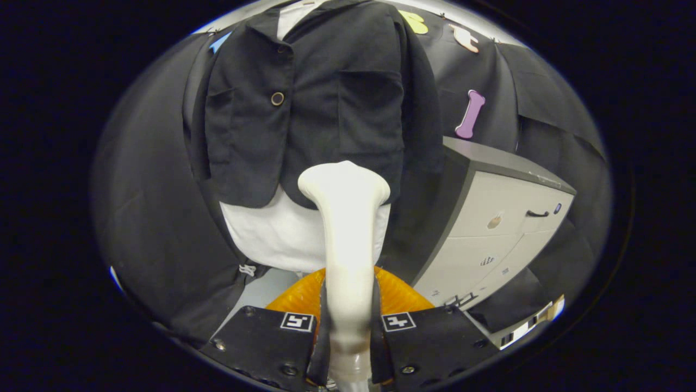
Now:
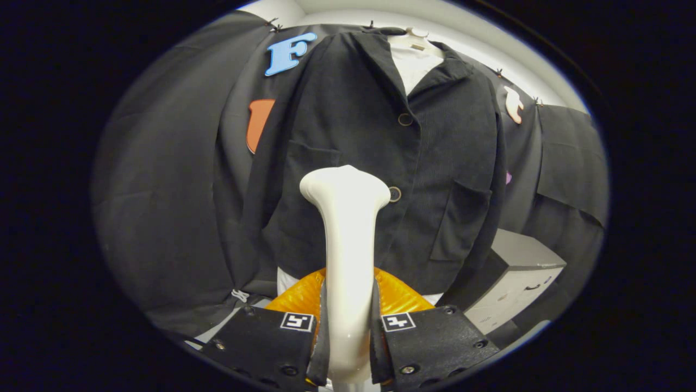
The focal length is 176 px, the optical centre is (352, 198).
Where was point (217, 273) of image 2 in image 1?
[219, 251]
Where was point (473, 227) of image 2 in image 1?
[387, 110]
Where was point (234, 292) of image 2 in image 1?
[241, 267]
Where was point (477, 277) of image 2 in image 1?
[441, 186]
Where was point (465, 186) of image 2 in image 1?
[358, 74]
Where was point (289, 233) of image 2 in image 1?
[214, 160]
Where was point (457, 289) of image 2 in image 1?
[426, 207]
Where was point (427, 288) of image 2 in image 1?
hidden
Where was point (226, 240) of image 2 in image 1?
[217, 215]
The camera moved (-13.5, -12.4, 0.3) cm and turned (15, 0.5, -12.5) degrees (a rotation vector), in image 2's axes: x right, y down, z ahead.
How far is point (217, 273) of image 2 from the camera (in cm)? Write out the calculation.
Same point in image 1: (219, 251)
Lens distortion: too large to triangulate
Estimated depth ≈ 71.7 cm
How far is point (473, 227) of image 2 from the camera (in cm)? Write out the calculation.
Same point in image 1: (387, 110)
Lens distortion: too large to triangulate
Estimated depth ≈ 24.6 cm
